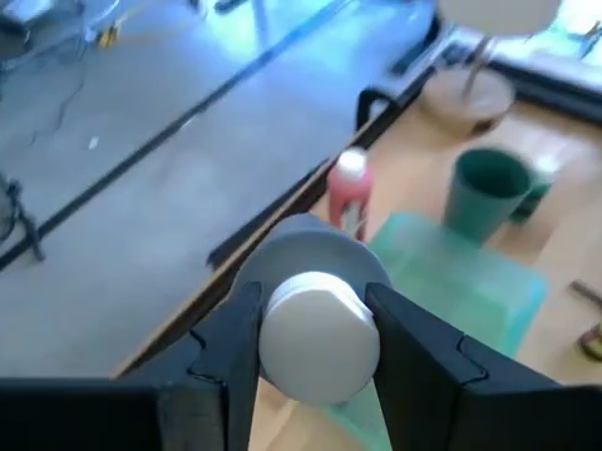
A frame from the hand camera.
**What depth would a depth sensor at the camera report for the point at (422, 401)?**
0.07 m.

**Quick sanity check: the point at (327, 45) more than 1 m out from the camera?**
Yep.

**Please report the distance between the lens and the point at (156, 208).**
1.71 m.

